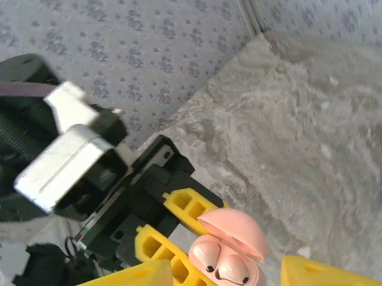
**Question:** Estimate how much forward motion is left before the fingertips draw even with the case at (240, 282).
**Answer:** Roughly 3.4cm ahead of the tips.

